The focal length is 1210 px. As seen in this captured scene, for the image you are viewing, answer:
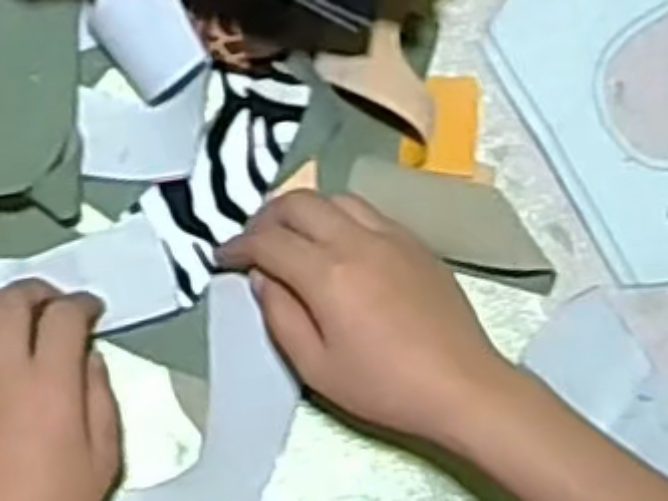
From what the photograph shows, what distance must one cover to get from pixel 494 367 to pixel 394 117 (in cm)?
14.3

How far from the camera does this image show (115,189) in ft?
1.87

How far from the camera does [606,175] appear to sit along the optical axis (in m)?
0.60

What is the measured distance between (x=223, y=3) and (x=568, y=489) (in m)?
0.27

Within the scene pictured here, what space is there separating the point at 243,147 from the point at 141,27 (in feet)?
0.23

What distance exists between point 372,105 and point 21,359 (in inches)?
7.76

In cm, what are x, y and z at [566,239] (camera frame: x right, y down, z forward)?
(11.5, -0.5, 59.4)

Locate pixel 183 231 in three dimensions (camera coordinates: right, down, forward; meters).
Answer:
(-0.069, -0.008, 0.566)

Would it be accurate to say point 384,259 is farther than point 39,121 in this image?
No

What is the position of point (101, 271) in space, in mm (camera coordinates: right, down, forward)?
(-106, 10, 560)

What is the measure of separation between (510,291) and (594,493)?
16.1cm

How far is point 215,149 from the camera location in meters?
0.57

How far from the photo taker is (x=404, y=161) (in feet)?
1.92

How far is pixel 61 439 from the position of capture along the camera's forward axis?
0.48 m

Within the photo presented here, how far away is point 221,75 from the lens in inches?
23.09

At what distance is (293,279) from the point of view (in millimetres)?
484

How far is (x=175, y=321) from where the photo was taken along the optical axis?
559 millimetres

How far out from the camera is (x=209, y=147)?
57.5 cm

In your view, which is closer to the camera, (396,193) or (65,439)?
(65,439)

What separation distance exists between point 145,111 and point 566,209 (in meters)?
0.21
